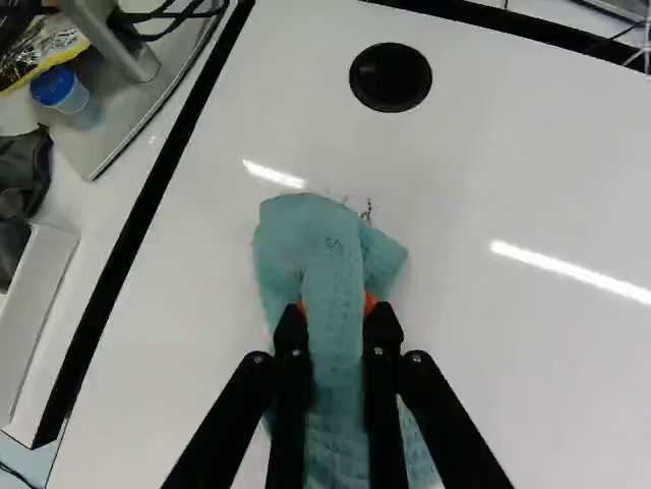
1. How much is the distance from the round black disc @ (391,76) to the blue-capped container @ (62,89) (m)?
Estimated: 0.407 meters.
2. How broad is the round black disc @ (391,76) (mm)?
89 millimeters wide.
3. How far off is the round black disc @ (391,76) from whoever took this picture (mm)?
260 millimeters from the camera.
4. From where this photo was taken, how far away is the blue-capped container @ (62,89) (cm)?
It's about 29.0 centimeters away.
